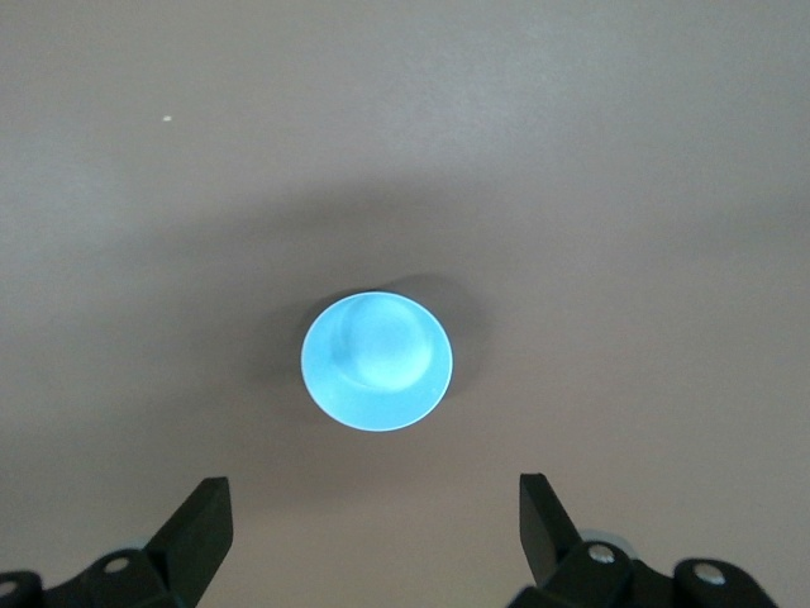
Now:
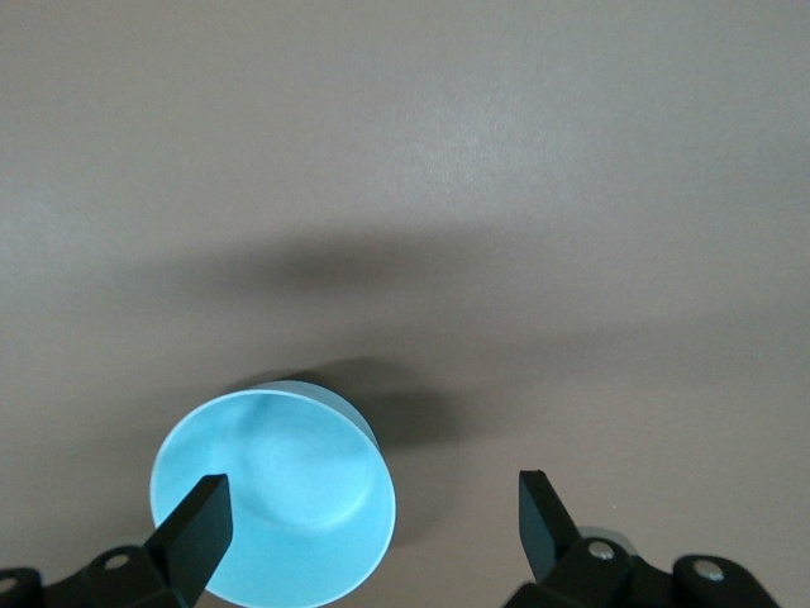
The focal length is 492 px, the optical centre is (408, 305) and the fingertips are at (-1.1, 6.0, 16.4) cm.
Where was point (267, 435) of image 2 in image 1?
[360, 329]
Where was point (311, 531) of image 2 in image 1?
[391, 390]
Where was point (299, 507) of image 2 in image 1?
[383, 375]
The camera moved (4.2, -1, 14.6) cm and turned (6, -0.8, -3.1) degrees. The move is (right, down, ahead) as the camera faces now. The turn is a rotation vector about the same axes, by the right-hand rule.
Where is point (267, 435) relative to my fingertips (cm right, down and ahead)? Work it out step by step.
Same point in image 1: (360, 329)
Lens distortion: small
Without the rotation = (360, 329) rotated by (-6, 0.8, 3.1) degrees = (364, 379)
Parallax in x = 364 − 267 = 97 px
Pixels from centre = 364 − 408 = -44 px
Depth = (focal length × move right − pixels from centre × move ahead) ÷ parallax = (492 × 4.2 − (-44) × 14.6) ÷ 97 = (2066.4 − (-642.4)) ÷ 97 = 2708.8 ÷ 97 = 27.9 cm
Right of the camera = (x − centre x) × depth ÷ focal length = (267 − 408) × 27.9 ÷ 492 = -8.0 cm
Down from the camera = (y − centre y) × depth ÷ focal length = (435 − 305) × 27.9 ÷ 492 = 7.4 cm
From the fingertips = (right, down, depth) − fingertips = (-8.0, 7.4, 27.9) − (-1.1, 6.0, 16.4) = (-6.9, 1.4, 11.5) cm
Between the fingers? no
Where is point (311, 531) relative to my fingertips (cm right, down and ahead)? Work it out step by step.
Same point in image 1: (391, 390)
Lens distortion: small
Without the rotation = (391, 390) rotated by (-6, 0.8, 3.1) degrees = (391, 443)
Parallax in y = 443 − 531 = -88 px
Pixels from centre = 443 − 305 = 138 px
Depth = (focal length × move down − pixels from centre × move ahead) ÷ parallax = (492 × (-1) − 138 × 14.6) ÷ (-88) = (-492 − 2014.8) ÷ (-88) = -2506.8 ÷ (-88) = 28.5 cm
Right of the camera = (x − centre x) × depth ÷ focal length = (311 − 408) × 28.5 ÷ 492 = -5.6 cm
Down from the camera = (y − centre y) × depth ÷ focal length = (531 − 305) × 28.5 ÷ 492 = 13.1 cm
From the fingertips = (right, down, depth) − fingertips = (-5.6, 13.1, 28.5) − (-1.1, 6.0, 16.4) = (-4.5, 7.1, 12.1) cm
Between the fingers? no
